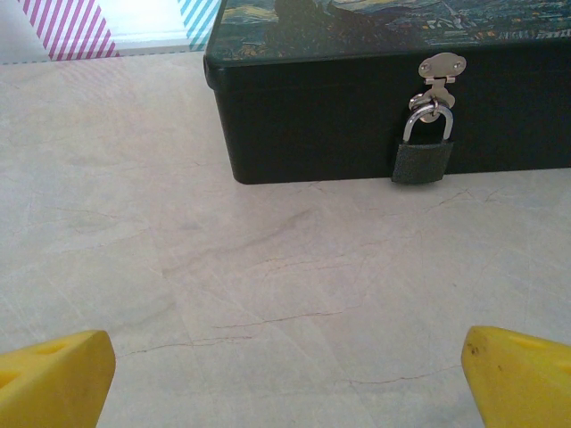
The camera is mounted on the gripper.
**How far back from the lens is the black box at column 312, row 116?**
19.7 centimeters

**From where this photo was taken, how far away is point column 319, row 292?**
18.3 centimeters

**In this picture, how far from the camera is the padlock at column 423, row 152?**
20.1 centimeters

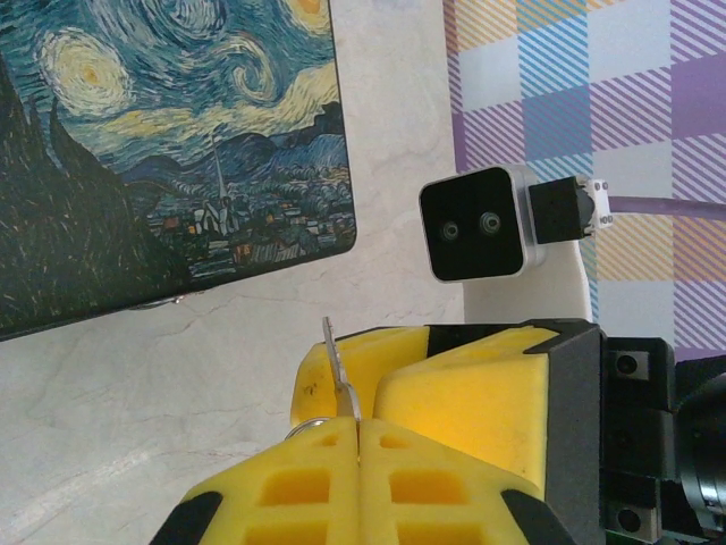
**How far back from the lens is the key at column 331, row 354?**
12.3 centimeters

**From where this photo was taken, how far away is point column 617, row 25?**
55.6 centimeters

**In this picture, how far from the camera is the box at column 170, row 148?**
19.1 centimeters

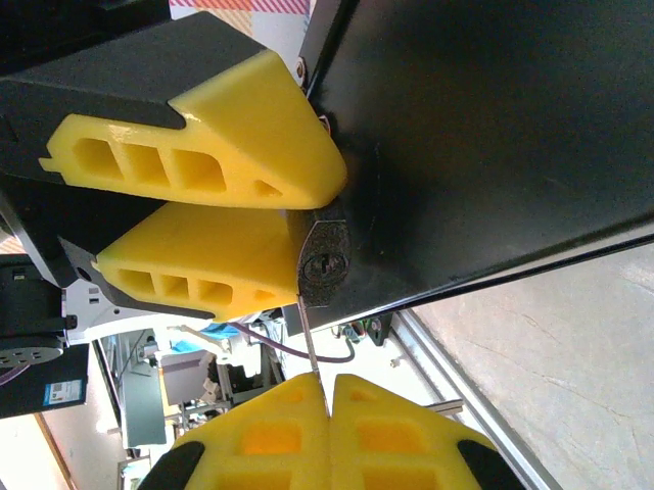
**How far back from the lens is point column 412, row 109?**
9.1 centimeters

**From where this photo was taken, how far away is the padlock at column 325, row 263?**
10.0 centimeters

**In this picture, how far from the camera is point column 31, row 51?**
9.7 centimeters

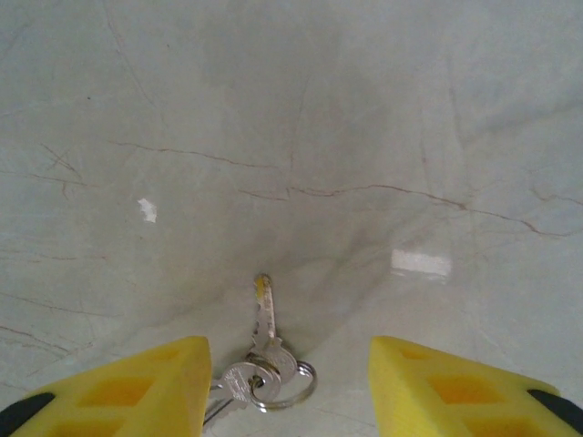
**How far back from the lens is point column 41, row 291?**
10.0 centimeters

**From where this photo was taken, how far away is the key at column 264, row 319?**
10.6 centimeters

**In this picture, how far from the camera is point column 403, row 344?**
8.3 centimeters

